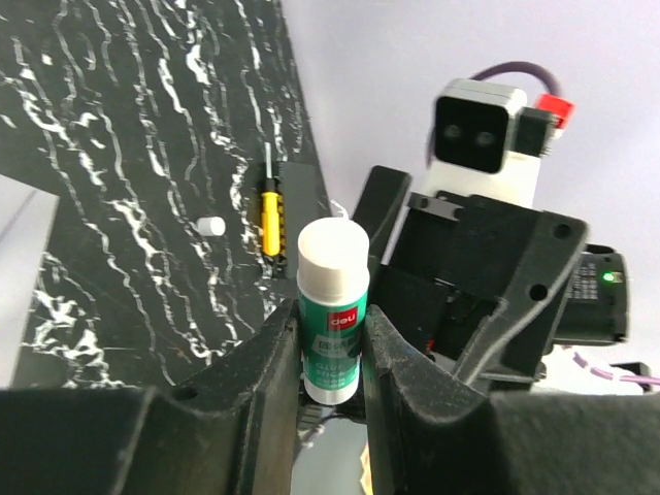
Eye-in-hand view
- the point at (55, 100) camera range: 338 mm
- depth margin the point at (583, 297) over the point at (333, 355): 131 mm
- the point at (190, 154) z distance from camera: 473 mm
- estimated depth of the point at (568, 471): 29 mm
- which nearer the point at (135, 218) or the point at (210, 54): the point at (135, 218)
